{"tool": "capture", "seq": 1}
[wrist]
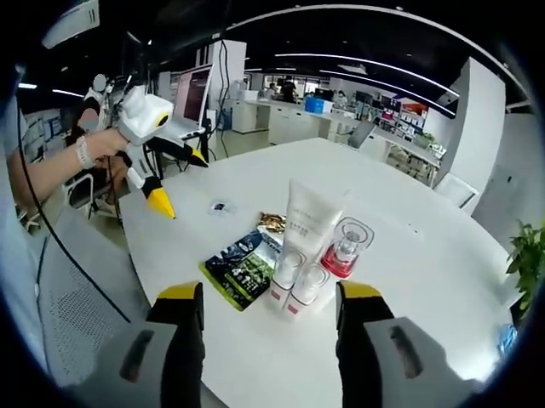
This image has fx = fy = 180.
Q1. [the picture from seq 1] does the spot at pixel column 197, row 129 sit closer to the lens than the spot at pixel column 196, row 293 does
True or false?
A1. False

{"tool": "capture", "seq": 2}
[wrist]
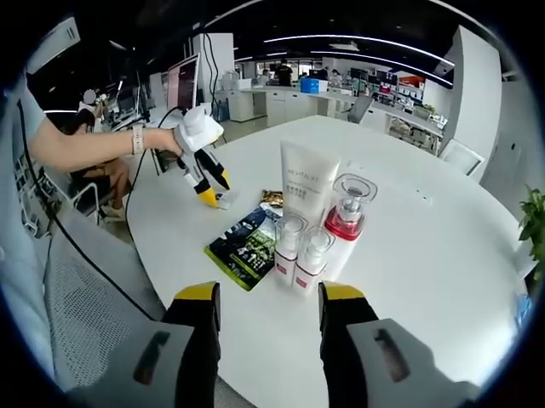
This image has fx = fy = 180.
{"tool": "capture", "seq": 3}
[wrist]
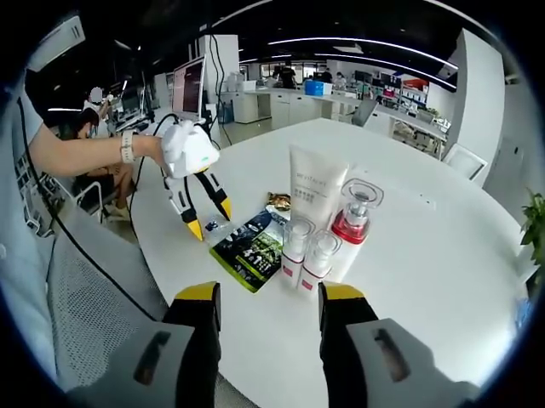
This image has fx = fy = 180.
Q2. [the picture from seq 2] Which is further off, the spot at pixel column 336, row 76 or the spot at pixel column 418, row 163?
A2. spot at pixel column 336, row 76

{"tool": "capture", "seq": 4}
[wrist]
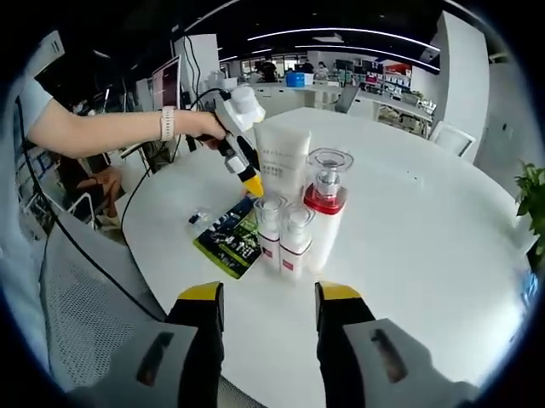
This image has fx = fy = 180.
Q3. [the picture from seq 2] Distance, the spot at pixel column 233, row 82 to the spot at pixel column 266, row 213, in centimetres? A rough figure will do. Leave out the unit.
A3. 374

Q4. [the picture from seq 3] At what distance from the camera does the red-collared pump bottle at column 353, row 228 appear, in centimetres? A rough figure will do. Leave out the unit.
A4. 16

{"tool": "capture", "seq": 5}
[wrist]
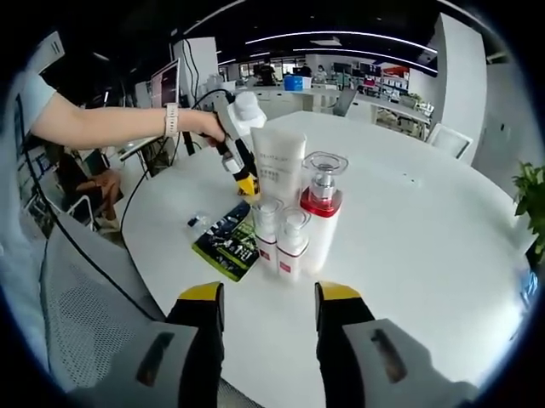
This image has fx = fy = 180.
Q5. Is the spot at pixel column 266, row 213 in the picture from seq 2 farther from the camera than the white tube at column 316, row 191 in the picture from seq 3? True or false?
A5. True

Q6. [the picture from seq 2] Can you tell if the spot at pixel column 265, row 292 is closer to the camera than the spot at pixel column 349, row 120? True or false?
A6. True

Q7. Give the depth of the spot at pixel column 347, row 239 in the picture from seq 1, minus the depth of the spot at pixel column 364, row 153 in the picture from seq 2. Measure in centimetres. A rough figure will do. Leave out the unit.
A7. -43

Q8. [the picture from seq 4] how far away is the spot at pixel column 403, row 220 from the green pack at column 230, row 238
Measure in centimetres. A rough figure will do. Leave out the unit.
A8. 33

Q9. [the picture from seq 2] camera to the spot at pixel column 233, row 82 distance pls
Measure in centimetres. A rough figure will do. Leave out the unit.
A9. 301

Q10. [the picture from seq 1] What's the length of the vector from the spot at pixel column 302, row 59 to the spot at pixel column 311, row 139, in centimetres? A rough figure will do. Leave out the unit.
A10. 514

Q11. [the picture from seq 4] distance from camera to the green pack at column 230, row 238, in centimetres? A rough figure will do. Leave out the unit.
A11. 29

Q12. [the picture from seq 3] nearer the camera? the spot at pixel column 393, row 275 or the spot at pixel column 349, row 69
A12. spot at pixel column 393, row 275

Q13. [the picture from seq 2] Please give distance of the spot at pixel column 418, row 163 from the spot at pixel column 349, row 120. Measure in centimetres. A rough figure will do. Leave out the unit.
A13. 157

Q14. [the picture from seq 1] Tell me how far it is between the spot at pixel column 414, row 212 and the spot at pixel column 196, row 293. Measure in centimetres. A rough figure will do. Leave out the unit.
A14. 69

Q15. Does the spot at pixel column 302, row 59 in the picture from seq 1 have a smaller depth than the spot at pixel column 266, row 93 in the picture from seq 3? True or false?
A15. False

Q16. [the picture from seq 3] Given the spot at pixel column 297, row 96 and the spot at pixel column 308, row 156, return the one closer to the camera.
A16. spot at pixel column 308, row 156

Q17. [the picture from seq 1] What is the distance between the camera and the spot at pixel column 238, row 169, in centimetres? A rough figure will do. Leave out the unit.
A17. 61

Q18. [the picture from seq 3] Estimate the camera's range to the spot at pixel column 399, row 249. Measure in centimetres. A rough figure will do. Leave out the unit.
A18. 27

